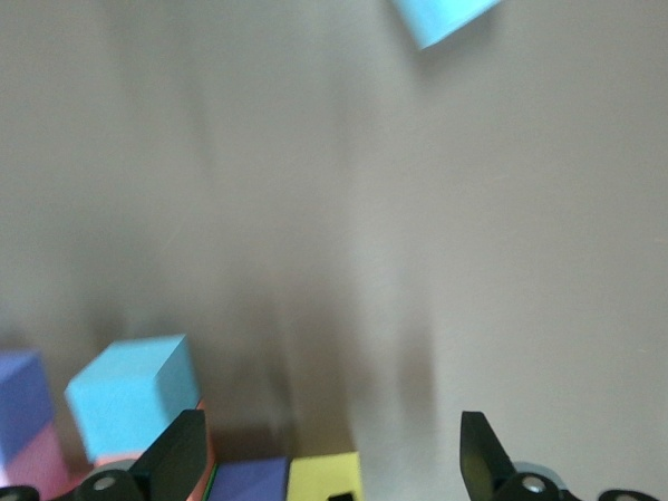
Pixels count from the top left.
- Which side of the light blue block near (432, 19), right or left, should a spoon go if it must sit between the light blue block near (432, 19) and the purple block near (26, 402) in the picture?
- left
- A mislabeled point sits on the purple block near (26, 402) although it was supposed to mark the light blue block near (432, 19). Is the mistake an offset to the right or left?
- left
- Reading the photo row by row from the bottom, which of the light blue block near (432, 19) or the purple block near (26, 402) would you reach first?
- the purple block
